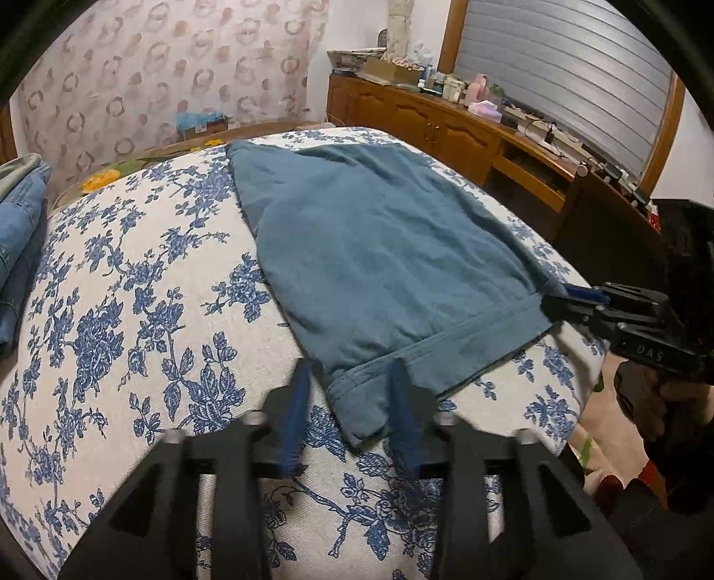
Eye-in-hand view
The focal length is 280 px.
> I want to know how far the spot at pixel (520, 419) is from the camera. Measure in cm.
12.4cm
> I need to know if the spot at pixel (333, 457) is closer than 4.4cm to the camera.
no
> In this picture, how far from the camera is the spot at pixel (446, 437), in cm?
7.0cm
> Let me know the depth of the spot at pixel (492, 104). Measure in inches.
39.5in
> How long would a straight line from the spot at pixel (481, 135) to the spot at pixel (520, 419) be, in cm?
130.8cm
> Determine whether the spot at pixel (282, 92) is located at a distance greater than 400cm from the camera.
no
